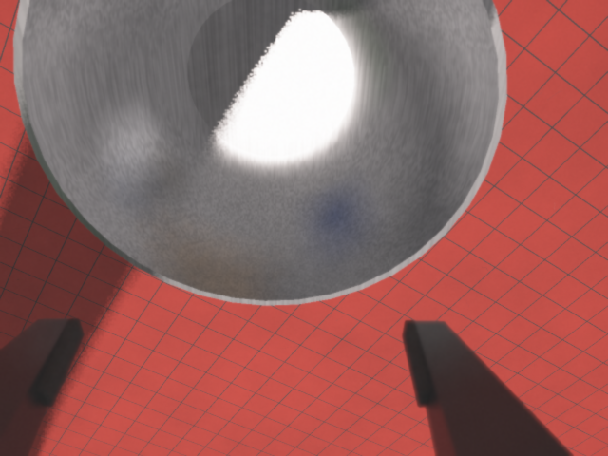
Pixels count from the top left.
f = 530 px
**In the approach direction, what's the distance between the fingertips and the bowl seen at <263, 133> (centimeters)? Just the number.**
16.3

**The surface at <424, 267> is on the left or the right of the end effector?**
right

**distance left right from fingers to the surface at <293, 43> (centimeters)?**
1.0 right

**Along the gripper's pointing direction, how far is the fingertip plane from the surface at <424, 267> (centimeters)? Just the number.**
16.4

**How far is the surface at <277, 163> in front of your fingers, counting only the gripper's forward direction (centimeters)? Just the number.**
16.2

**How far must the end effector move forward until its tips are level with the surface at <293, 43> (centimeters)? Just the number.**
16.3

